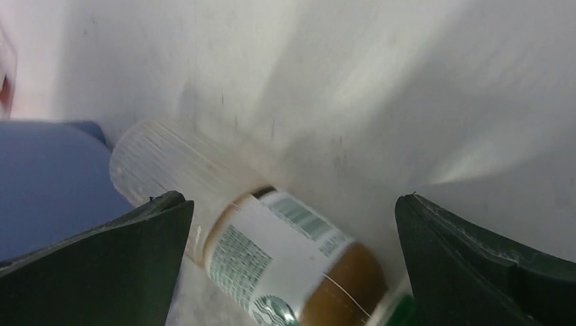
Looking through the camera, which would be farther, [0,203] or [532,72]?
[0,203]

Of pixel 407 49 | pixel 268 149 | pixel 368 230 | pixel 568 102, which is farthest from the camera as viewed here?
pixel 268 149

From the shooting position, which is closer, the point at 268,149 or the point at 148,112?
the point at 268,149

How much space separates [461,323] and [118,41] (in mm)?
262

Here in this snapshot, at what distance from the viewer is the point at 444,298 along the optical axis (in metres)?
0.101

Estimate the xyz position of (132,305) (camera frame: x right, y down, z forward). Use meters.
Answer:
(-0.042, 0.038, 0.101)

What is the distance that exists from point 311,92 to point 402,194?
0.061m

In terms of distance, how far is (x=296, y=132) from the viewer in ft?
0.591

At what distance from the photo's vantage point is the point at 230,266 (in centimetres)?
14.6

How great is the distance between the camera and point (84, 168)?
23.7 cm

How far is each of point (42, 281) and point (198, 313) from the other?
22.3 centimetres

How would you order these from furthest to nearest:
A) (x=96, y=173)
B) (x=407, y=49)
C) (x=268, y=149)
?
1. (x=96, y=173)
2. (x=268, y=149)
3. (x=407, y=49)

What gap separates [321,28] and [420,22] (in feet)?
0.144

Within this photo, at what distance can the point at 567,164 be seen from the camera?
11.5 cm

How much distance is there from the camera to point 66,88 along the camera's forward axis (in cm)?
32.0

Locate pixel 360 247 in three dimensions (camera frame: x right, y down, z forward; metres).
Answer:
(0.028, 0.032, 0.141)

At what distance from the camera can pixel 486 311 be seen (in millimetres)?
79

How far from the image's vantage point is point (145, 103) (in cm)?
25.3

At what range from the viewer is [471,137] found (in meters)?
0.132

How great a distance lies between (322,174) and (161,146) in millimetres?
79

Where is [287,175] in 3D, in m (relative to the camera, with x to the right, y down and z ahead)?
(0.000, 0.006, 0.190)

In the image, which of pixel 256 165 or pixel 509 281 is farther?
pixel 256 165

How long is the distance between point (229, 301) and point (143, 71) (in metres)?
0.162
